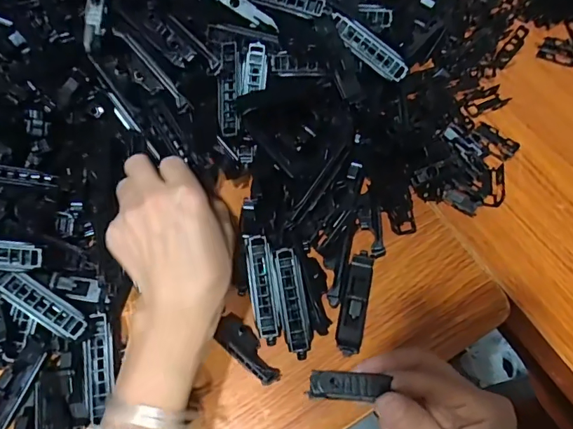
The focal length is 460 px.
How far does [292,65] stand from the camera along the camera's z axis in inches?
14.78

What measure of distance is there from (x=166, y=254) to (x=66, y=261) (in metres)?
0.096

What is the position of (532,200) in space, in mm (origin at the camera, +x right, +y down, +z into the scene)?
(209, -11, 392)

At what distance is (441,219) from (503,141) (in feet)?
0.320

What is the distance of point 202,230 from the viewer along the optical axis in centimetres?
28.4

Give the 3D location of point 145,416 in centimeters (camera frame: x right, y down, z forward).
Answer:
(-8.0, 11.5, 25.4)

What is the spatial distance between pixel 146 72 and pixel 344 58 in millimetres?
155

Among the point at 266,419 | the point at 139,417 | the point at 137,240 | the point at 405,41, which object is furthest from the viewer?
the point at 405,41

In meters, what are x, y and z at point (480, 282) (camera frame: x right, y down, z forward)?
(0.151, 0.053, 0.356)

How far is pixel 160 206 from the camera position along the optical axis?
0.925 ft

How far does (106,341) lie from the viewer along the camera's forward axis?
0.314m

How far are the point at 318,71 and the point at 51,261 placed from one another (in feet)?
0.818

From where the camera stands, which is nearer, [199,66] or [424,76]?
[199,66]

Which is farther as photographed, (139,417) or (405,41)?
(405,41)

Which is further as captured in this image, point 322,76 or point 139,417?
point 322,76

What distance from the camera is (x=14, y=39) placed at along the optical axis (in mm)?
351

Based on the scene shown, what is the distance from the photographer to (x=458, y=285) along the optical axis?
354 millimetres

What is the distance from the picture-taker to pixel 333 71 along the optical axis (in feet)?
1.224

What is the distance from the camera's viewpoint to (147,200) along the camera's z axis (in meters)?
0.282

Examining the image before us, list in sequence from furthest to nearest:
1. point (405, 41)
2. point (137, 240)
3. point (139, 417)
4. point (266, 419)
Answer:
point (405, 41), point (266, 419), point (137, 240), point (139, 417)

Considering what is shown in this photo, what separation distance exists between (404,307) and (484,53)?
11.08 inches

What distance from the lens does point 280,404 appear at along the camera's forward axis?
315 millimetres

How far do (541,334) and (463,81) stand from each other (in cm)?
24.2
